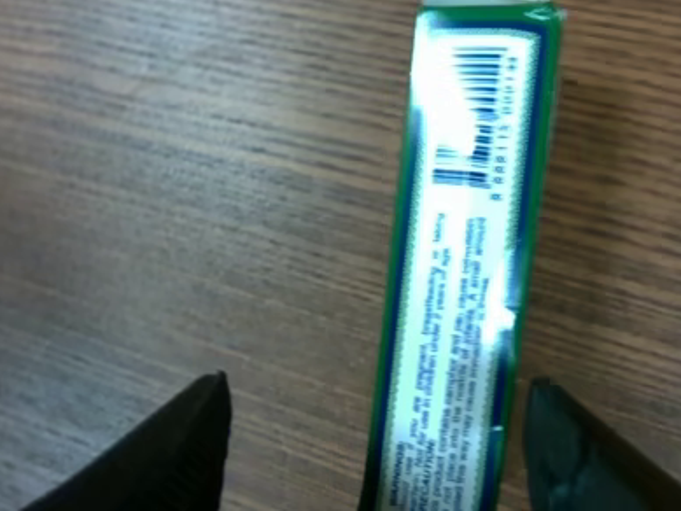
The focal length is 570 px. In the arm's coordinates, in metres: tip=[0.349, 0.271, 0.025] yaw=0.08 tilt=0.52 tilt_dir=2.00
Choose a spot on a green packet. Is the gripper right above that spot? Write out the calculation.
Green packet: pixel (489, 30)
Where the gripper would land: (375, 402)
Error right in the image: about 0.019 m
Error up in the image: about 0.061 m
Image right, in the arm's axes = (cos(yaw), sin(yaw)) = (cos(0.08), sin(0.08)) = (0.997, 0.080)
Image up, in the arm's axes = (-sin(yaw), cos(yaw)) = (-0.080, 0.997)
Move = error right * image right + error up * image up = 0.019 * (0.997, 0.080) + 0.061 * (-0.080, 0.997) = (0.014, 0.062) m
Target = tip + move = (0.349, 0.271) + (0.014, 0.062) = (0.363, 0.333) m
Length of the move = sqrt(0.014^2 + 0.062^2) = 0.064 m
Lined up (within 0.02 m)? 0.064 >= 0.02, so no
